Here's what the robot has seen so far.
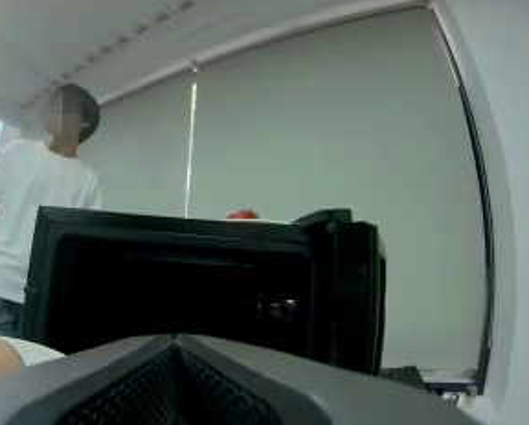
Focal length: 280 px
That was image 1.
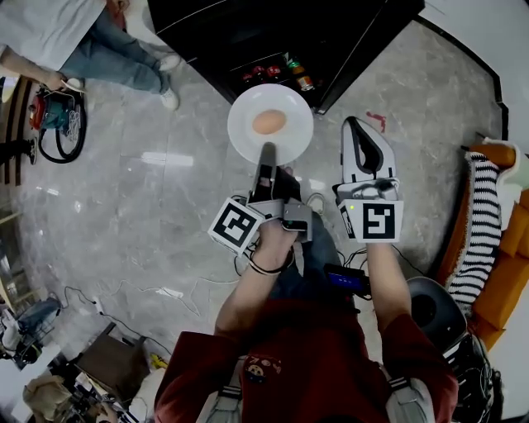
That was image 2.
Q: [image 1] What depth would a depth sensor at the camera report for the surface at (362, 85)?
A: ~156 centimeters
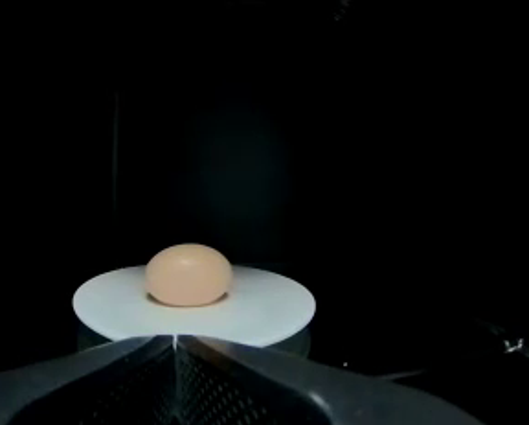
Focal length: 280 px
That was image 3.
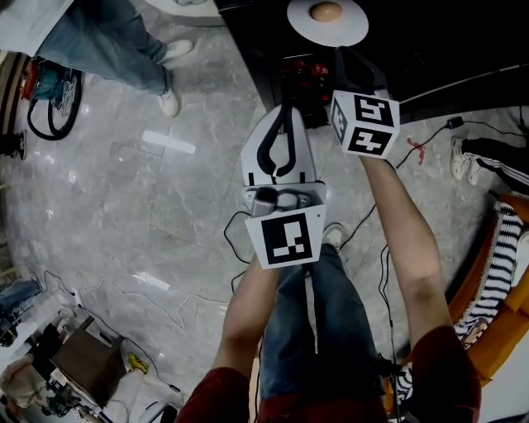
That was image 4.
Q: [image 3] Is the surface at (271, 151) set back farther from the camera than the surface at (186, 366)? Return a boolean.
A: true
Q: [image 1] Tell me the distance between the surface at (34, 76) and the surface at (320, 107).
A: ~293 centimeters
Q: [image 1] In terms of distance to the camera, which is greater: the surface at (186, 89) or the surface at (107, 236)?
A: the surface at (186, 89)
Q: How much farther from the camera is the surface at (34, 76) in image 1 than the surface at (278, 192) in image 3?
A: 180 centimeters
